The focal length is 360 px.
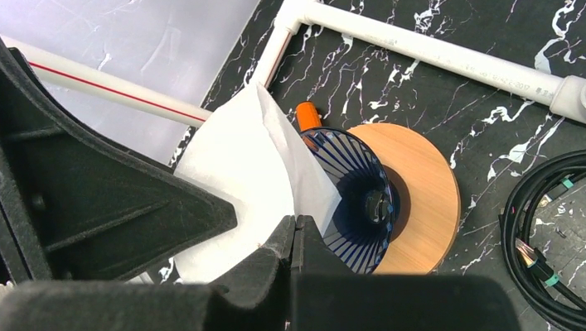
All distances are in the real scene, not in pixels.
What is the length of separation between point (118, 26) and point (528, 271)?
21.57 inches

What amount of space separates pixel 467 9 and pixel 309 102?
20.0cm

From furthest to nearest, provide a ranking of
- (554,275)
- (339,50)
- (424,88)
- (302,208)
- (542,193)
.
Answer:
(339,50) → (424,88) → (542,193) → (554,275) → (302,208)

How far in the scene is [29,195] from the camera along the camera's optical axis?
12.8 centimetres

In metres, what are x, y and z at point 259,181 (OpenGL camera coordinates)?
(-0.015, -0.008, -0.168)

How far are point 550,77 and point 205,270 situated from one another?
320 millimetres

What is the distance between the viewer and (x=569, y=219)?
0.29 meters

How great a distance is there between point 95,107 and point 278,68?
26.8cm

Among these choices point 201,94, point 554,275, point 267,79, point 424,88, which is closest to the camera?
point 554,275

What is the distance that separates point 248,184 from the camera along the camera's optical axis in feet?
0.56

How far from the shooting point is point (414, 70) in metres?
0.40

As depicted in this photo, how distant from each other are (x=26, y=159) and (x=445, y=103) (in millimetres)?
357

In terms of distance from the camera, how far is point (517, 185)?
29.5cm

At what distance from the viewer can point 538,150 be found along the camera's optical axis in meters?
0.32

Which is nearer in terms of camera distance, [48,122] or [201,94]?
[48,122]

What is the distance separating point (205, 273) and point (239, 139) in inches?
2.62

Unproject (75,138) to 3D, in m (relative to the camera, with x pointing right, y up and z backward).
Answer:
(-0.078, 0.010, -0.134)

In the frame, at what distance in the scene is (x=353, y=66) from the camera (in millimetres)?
445

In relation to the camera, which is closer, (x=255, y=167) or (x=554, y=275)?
(x=255, y=167)

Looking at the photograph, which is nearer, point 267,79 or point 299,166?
point 299,166

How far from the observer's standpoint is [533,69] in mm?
311

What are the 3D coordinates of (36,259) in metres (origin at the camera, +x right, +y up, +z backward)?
(-0.086, -0.032, -0.124)

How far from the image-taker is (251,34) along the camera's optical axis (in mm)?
556
